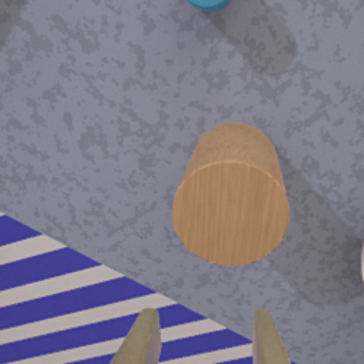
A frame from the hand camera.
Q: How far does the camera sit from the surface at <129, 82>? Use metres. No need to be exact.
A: 0.25
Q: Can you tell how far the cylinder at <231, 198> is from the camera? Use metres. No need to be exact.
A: 0.18
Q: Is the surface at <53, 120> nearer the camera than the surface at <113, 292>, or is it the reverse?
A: surface at <53, 120>
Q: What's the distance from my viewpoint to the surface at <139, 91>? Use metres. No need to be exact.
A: 0.25
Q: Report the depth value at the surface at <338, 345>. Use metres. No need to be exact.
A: 0.29
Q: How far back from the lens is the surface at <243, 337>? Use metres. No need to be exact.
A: 0.31
